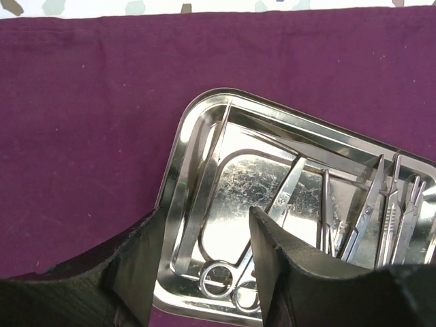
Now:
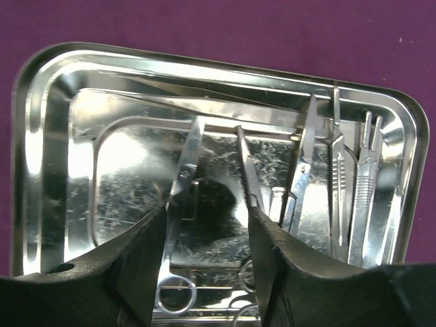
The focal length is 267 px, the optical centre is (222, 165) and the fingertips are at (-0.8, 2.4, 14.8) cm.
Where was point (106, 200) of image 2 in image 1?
[218, 209]
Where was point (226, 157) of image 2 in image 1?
[312, 191]
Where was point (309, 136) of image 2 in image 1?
[374, 187]
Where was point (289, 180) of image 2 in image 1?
[353, 217]
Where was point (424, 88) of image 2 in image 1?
out of view
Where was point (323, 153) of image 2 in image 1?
[380, 201]
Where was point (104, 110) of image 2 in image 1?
[233, 139]
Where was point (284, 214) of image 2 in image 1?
[346, 243]
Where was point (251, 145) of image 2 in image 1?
[332, 186]
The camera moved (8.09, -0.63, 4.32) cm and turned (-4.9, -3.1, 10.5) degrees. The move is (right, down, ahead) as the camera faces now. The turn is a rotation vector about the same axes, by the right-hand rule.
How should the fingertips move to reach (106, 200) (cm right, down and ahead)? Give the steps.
Same point in image 1: (218, 209)
Lens distortion: small
With the camera's turn undone = (218, 209) rotated by (4.9, 3.1, -10.5) degrees = (238, 185)
Disparity in x = 238 - 106 = 132 px
Pixels from centre = 238 - 222 = 16 px
Depth = (focal length · move right - pixels from centre · move ahead) / disparity = (267 · 8.09 - 16 · 4.32) / 132 = (2160.03 - 69.12) / 132 = 2090.91 / 132 = 15.8 cm
Right of the camera = (x - centre x) · depth / focal length = (106 - 222) · 15.8 / 267 = -6.9 cm
Down from the camera = (y - centre y) · depth / focal length = (200 - 165) · 15.8 / 267 = 2.1 cm
From the fingertips = (right, down, depth) - fingertips = (-6.9, 2.1, 15.8) - (-0.8, 2.4, 14.8) = (-6.1, -0.3, 1.0) cm
Would closing now pinch that exact spot? no
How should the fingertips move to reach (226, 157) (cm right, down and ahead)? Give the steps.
Same point in image 1: (312, 191)
Lens distortion: small
With the camera's turn undone = (312, 191) rotated by (4.9, 3.1, -10.5) degrees = (329, 150)
Disparity in x = 329 - 226 = 103 px
Pixels from centre = 329 - 222 = 107 px
Depth = (focal length · move right - pixels from centre · move ahead) / disparity = (267 · 8.09 - 107 · 4.32) / 103 = (2160.03 - 462.24) / 103 = 1697.79 / 103 = 16.5 cm
Right of the camera = (x - centre x) · depth / focal length = (226 - 222) · 16.5 / 267 = 0.2 cm
Down from the camera = (y - centre y) · depth / focal length = (157 - 165) · 16.5 / 267 = -0.5 cm
From the fingertips = (right, down, depth) - fingertips = (0.2, -0.5, 16.5) - (-0.8, 2.4, 14.8) = (1.0, -2.9, 1.7) cm
Would closing now pinch that exact spot? no
